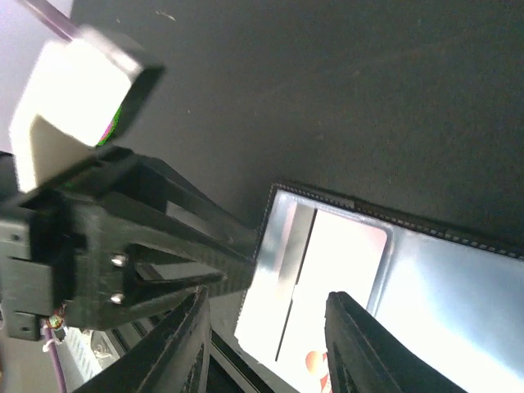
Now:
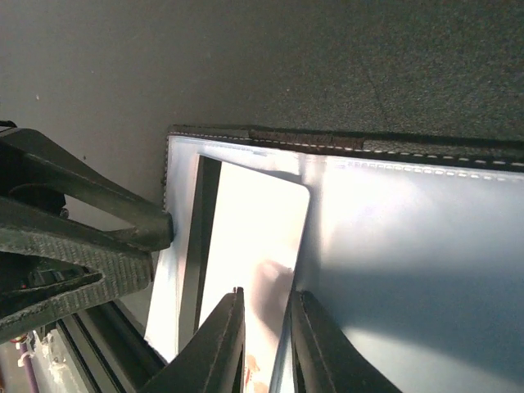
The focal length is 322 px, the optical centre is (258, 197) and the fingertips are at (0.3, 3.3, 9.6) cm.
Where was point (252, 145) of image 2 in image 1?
[355, 212]
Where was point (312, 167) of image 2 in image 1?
[403, 236]
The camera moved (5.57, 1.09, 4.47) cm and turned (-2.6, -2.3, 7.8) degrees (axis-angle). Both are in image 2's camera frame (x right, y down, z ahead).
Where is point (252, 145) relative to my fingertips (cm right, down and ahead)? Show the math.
Match in image 1: (355, 212)
Lens distortion: small
Without the rotation = (355, 212) rotated by (2.6, 2.3, -7.8) degrees = (369, 183)
Shift in x = 369 - 252 = 117 px
Pixels from centre = 369 - 258 = 111 px
Depth = (focal length · move right - pixels from centre · move ahead) / shift = (322 · 5.57 - 111 · 4.47) / 117 = (1793.54 - 496.17) / 117 = 1297.37 / 117 = 11.1 cm
Right of the camera = (x - centre x) · depth / focal length = (252 - 258) · 11.1 / 322 = -0.2 cm
Down from the camera = (y - centre y) · depth / focal length = (145 - 197) · 11.1 / 322 = -1.8 cm
From the fingertips = (right, down, depth) - fingertips = (-0.2, -1.8, 11.1) - (0.3, 3.3, 9.6) = (-0.5, -5.1, 1.5) cm
Is that point where the fingertips would close? no
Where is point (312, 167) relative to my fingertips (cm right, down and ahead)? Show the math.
Match in image 1: (403, 236)
Lens distortion: small
Without the rotation = (403, 236) rotated by (2.6, 2.3, -7.8) degrees = (421, 201)
Shift in x = 421 - 312 = 109 px
Pixels from centre = 421 - 258 = 163 px
Depth = (focal length · move right - pixels from centre · move ahead) / shift = (322 · 5.57 - 163 · 4.47) / 109 = (1793.54 - 728.61) / 109 = 1064.93 / 109 = 9.8 cm
Right of the camera = (x - centre x) · depth / focal length = (312 - 258) · 9.8 / 322 = 1.6 cm
Down from the camera = (y - centre y) · depth / focal length = (167 - 197) · 9.8 / 322 = -0.9 cm
From the fingertips = (right, down, depth) - fingertips = (1.6, -0.9, 9.8) - (0.3, 3.3, 9.6) = (1.3, -4.2, 0.2) cm
Is that point where the fingertips would close? no
